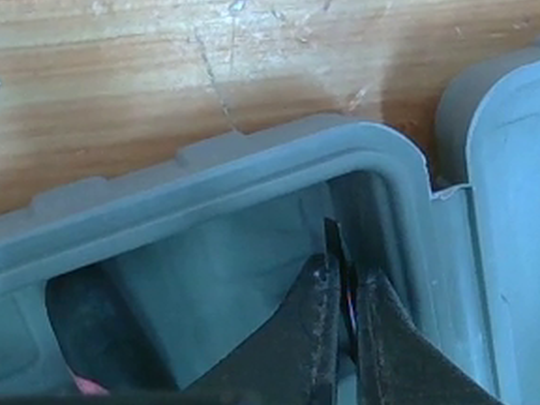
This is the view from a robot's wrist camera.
The distance between the lens and the surface at (405,210) is 13.8 cm.
From the surface at (214,269) to the surface at (147,353) it is 2.0 cm.
The direct distance between the surface at (107,282) and the surface at (405,210) works out to 5.7 cm.
In this image, the depth of the surface at (147,353) is roughly 14.4 cm.
The z-distance from the camera to the surface at (107,282) is 13.9 cm.
The surface at (340,284) and the surface at (0,284) are 5.7 cm apart.
The surface at (0,284) appears at a camera distance of 12.1 cm.
